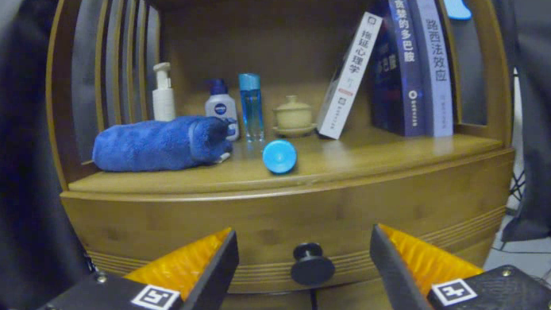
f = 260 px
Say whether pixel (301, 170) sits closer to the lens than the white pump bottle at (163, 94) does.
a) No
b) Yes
b
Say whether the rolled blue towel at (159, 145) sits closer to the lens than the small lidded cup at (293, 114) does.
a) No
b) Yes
b
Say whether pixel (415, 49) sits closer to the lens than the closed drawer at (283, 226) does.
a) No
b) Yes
a
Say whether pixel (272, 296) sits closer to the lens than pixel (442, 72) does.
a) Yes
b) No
a
